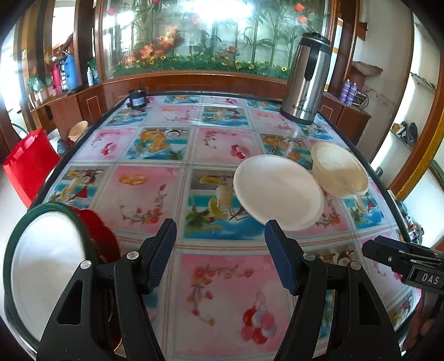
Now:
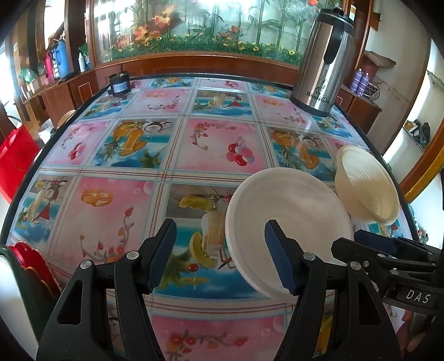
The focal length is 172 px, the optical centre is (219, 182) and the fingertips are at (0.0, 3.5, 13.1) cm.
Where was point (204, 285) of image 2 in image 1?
[219, 231]
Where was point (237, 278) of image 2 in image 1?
[243, 225]
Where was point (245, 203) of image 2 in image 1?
[243, 179]
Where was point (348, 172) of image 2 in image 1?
[324, 162]
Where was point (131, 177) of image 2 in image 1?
[162, 166]
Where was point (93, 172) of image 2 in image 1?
[128, 162]
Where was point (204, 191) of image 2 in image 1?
[216, 173]
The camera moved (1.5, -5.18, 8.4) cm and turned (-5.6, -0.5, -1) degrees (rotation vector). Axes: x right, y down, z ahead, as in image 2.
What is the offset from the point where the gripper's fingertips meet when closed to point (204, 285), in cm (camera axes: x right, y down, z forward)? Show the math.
Same point in image 1: (219, 231)
Lens distortion: too large to triangulate
Depth by eye ~ 13.4 cm
Right of the camera ~ -1.4 cm
Down from the camera ~ 9.4 cm
From the fingertips = (right, down, depth) - fingertips = (-1.4, 9.4, 13.4) - (0.0, 3.5, 13.1) = (-1.4, 5.9, 0.3) cm
If I closed now, would that point be between the fingertips? no
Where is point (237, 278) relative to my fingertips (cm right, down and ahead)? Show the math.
Same point in image 1: (243, 225)
Lens distortion: too large to triangulate
Depth by eye ~ 14.0 cm
Right of the camera ~ 1.6 cm
Down from the camera ~ 8.9 cm
From the fingertips = (right, down, depth) - fingertips = (1.6, 8.9, 14.0) - (0.0, 3.5, 13.1) = (1.6, 5.4, 0.9) cm
If I closed now, would that point be between the fingertips? no
